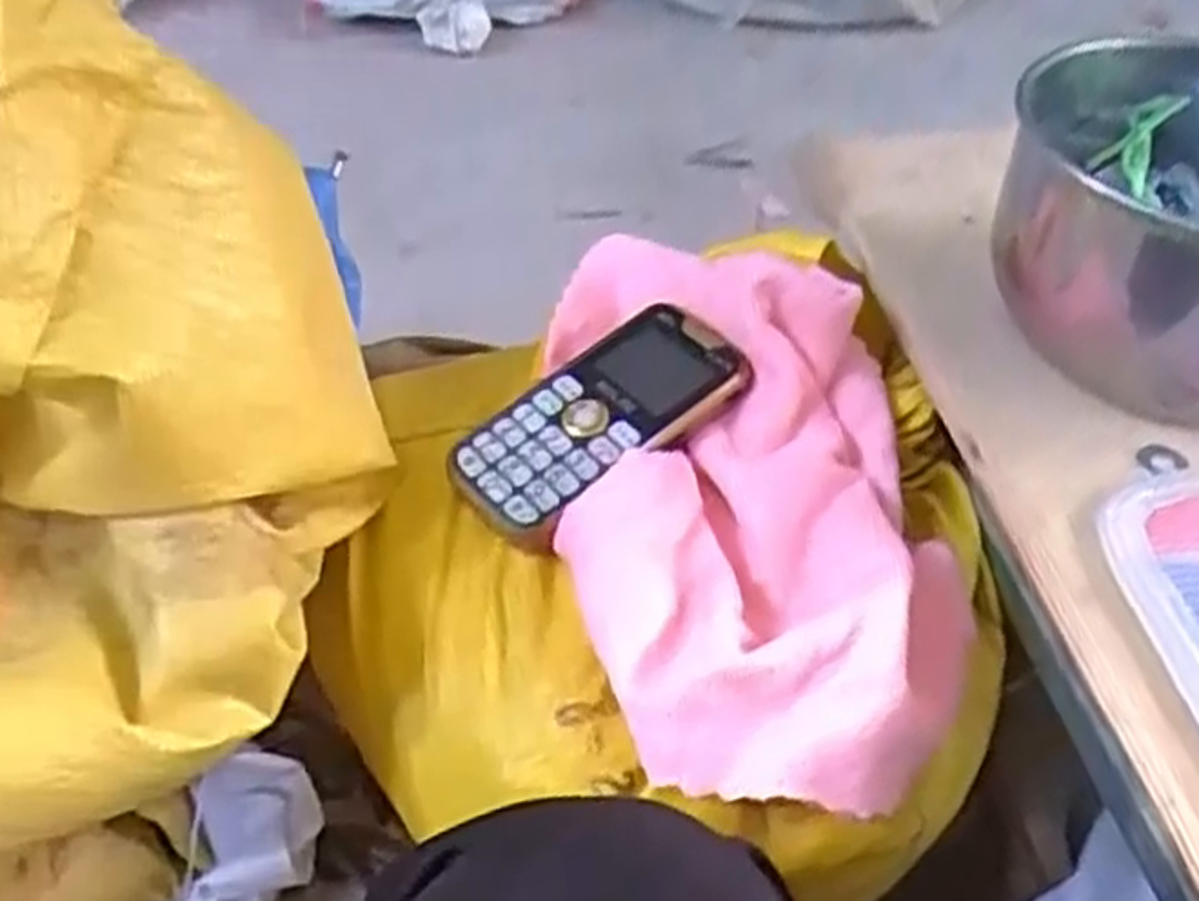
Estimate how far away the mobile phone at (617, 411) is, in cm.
49.9
